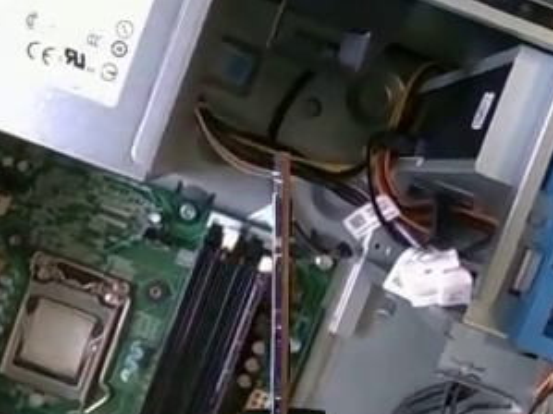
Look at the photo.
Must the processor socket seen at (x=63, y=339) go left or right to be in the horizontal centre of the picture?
Right.
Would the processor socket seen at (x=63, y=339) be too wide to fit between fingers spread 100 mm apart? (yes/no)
No.
